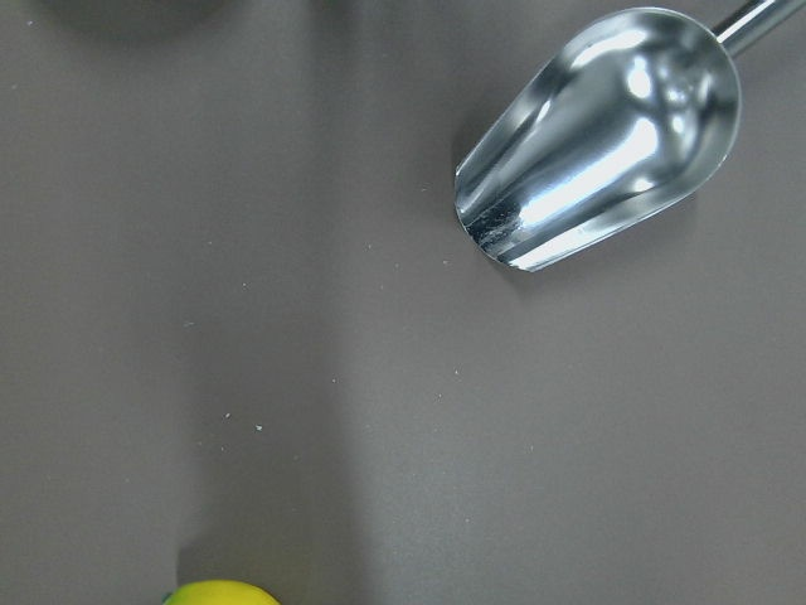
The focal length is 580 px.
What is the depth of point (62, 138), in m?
0.33
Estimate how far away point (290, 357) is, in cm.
33.9
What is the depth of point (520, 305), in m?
0.34
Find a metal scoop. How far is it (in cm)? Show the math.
Position in the image: (606, 140)
Endpoints: (562, 48), (703, 182)
Size in pixels = sqrt((703 - 562)^2 + (182 - 48)^2) = 195 px
True size: about 10.0 cm
Depth = focal length * true size / size in pixels = 580 * 10.0 / 195 = 29.7 cm
